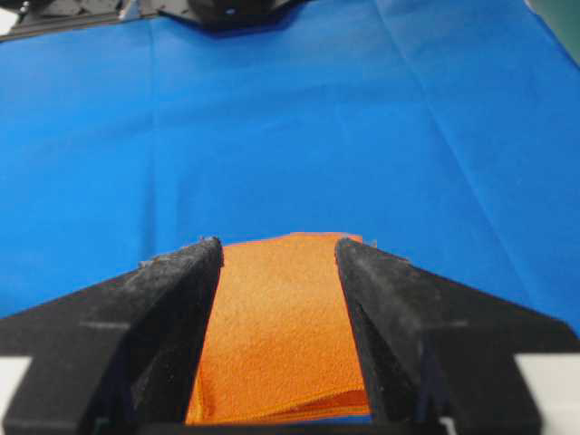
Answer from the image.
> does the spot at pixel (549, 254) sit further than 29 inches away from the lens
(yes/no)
No.
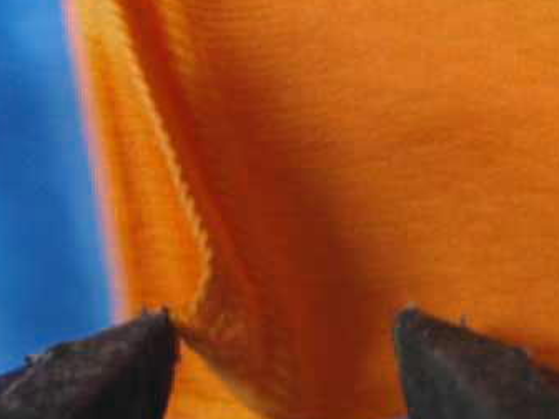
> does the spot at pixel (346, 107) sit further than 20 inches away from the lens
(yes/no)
No.
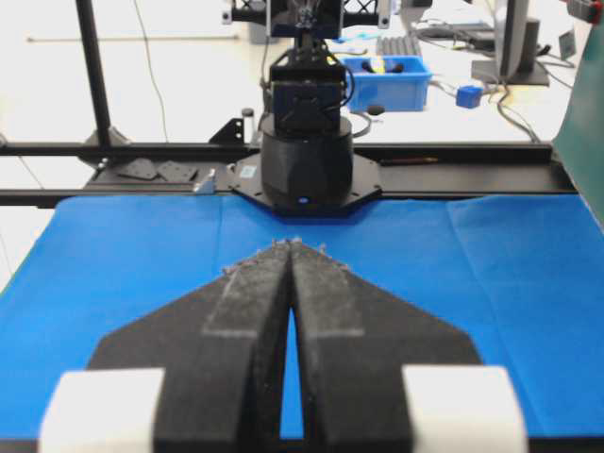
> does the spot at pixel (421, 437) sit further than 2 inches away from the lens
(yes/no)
Yes.
